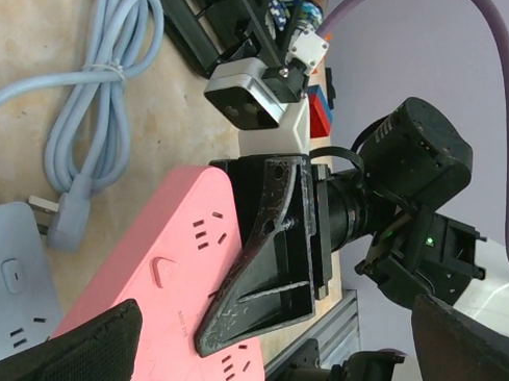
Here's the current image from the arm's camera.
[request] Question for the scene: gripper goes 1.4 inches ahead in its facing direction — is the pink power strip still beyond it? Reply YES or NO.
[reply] YES
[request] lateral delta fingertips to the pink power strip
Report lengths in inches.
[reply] Left 2.2 inches
